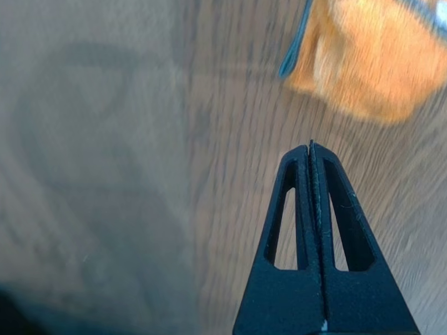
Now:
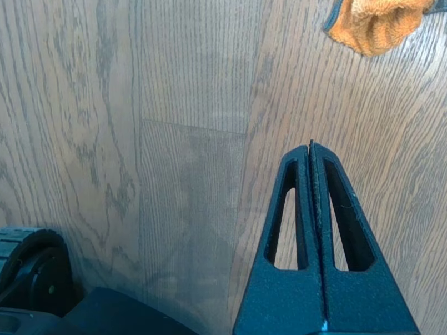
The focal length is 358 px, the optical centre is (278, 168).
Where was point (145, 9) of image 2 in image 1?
[5, 50]
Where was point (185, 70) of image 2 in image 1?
[90, 127]
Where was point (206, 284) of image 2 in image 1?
[173, 323]
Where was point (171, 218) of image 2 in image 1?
[119, 273]
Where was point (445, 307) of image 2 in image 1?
out of view
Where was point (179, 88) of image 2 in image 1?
[88, 147]
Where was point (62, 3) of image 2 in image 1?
out of view
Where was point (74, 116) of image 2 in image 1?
out of view
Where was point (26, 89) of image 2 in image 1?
out of view
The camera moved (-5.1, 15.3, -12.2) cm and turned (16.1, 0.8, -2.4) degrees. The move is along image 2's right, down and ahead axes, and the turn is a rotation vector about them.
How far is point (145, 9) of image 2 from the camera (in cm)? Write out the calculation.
In image 1: (5, 50)
Lens distortion: small
Without the rotation = (5, 50) rotated by (-16.1, -0.8, 2.4) degrees = (15, 143)
Shift in y = 143 - 9 = 134 px
Pixels from centre = 143 - 168 = -25 px
Depth = (focal length × move down - pixels from centre × move ahead) / shift = (358 × 15.3 - (-25) × (-12.2)) / 134 = (5477.4 - 305) / 134 = 5172.4 / 134 = 38.6 cm
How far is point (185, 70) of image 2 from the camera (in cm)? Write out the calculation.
In image 1: (90, 127)
Lens distortion: small
Without the rotation = (90, 127) rotated by (-16.1, -0.8, 2.4) degrees = (82, 220)
Shift in y = 220 - 70 = 150 px
Pixels from centre = 220 - 168 = 52 px
Depth = (focal length × move down - pixels from centre × move ahead) / shift = (358 × 15.3 - 52 × (-12.2)) / 150 = (5477.4 - (-634.4)) / 150 = 6111.8 / 150 = 40.7 cm
